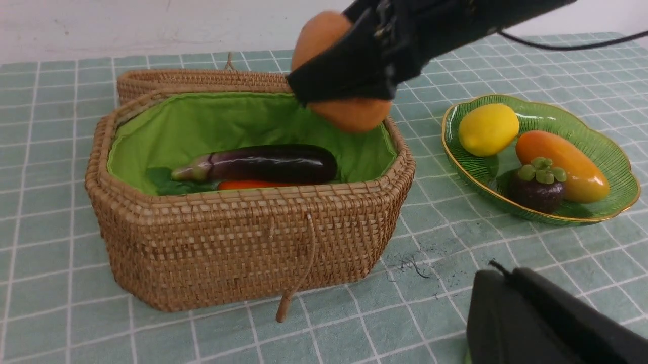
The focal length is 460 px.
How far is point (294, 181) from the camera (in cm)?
46.0
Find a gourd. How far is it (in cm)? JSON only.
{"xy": [356, 114], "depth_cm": 32.3}
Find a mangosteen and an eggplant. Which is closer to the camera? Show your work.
Mangosteen: pixel (536, 183), depth ≈ 49.6 cm
Eggplant: pixel (280, 163), depth ≈ 44.9 cm
Comparison: 44.9 < 49.6
Answer: eggplant
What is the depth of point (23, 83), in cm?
61.9
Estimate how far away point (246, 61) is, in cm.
72.0
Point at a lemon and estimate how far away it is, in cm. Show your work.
Position in the image: (489, 125)
Edge pixels: (462, 145), (515, 113)
Size in the image = √((515 − 462)² + (145 − 113)²) = 62 px
Real size ≈ 7.6 cm
Distance = focal length × real size / size in the image = 460 × 7.6 / 62 = 56.4 cm
